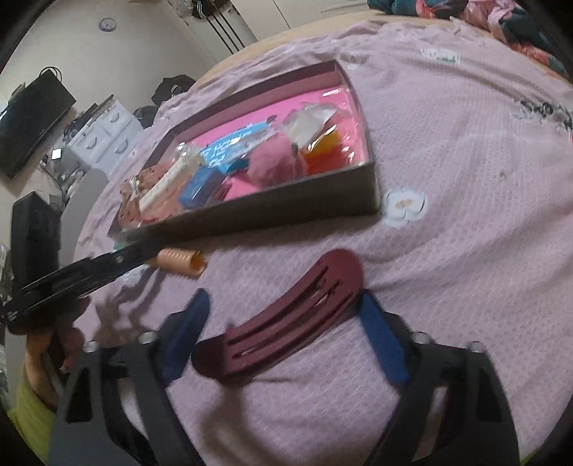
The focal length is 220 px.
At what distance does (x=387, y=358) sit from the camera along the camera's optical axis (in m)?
0.07

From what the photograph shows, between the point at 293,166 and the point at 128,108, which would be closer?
the point at 293,166

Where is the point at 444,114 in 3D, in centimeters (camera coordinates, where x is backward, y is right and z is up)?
(-13.6, 14.5, 11.0)

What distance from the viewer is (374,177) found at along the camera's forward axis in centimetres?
10.8

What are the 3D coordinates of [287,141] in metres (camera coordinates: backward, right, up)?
(-0.132, 0.002, 0.060)

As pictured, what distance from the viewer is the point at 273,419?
0.280ft

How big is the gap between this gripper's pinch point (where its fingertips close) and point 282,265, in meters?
0.02

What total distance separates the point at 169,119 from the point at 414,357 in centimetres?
74.2

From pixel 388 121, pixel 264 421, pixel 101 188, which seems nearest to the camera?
pixel 264 421

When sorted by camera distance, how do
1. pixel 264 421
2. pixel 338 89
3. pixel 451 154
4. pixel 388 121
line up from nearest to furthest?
pixel 264 421 < pixel 451 154 < pixel 388 121 < pixel 338 89

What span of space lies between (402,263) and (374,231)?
0.087ft

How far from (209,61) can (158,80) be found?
1182 millimetres

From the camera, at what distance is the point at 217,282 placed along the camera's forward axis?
0.15 m

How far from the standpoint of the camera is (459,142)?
117 millimetres

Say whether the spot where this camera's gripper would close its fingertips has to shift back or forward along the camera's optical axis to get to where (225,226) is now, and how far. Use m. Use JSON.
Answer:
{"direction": "forward", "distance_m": 0.031}

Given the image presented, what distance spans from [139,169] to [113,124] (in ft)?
4.12

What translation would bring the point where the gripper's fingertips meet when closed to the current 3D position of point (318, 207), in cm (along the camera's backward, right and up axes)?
(-0.4, 2.0, 5.4)

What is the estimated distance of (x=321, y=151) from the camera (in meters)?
0.15

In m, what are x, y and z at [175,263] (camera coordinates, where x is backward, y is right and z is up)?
(-0.167, -0.091, -0.023)

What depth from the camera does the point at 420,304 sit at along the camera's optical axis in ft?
0.28

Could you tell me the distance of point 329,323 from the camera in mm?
101

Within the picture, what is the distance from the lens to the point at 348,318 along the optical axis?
0.10 meters

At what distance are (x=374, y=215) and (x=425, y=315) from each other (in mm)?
66

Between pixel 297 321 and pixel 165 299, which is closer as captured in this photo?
pixel 297 321

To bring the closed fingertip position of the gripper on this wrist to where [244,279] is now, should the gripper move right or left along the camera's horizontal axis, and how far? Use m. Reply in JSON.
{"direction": "left", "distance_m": 0.028}

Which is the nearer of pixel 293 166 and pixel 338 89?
pixel 293 166

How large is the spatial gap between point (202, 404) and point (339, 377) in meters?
0.09
